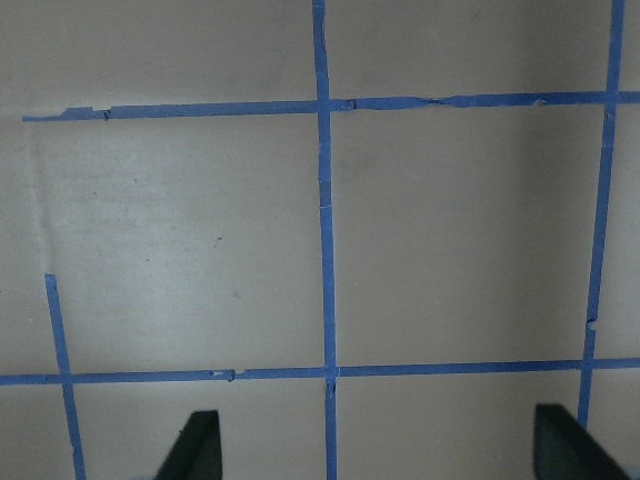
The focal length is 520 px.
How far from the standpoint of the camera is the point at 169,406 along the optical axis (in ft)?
1.625

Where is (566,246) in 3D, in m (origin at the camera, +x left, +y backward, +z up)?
(-0.216, -0.448, -0.005)

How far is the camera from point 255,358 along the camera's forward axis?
481 mm

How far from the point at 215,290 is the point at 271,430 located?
0.149 meters

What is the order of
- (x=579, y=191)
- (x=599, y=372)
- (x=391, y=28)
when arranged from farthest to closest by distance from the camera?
(x=599, y=372), (x=579, y=191), (x=391, y=28)

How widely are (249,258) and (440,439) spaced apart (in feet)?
0.831

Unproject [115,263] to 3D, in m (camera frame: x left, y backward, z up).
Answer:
(0.181, -0.463, -0.021)

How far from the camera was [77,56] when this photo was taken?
0.422 m

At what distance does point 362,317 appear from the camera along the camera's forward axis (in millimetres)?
469

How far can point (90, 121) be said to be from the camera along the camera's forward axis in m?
0.434

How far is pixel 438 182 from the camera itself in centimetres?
43.8

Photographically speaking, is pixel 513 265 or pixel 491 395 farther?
pixel 491 395

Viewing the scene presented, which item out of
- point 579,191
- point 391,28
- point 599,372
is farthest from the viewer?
point 599,372

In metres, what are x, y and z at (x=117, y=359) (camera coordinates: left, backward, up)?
(0.187, -0.485, -0.111)

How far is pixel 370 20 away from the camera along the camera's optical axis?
40.8 centimetres

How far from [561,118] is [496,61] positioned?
0.240ft

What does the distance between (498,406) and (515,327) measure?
80mm

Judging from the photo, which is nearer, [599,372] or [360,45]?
[360,45]

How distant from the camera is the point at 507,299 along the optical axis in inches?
18.16

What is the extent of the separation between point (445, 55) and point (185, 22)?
21.0 cm

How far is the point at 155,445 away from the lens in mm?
506

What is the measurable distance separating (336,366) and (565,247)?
231 millimetres
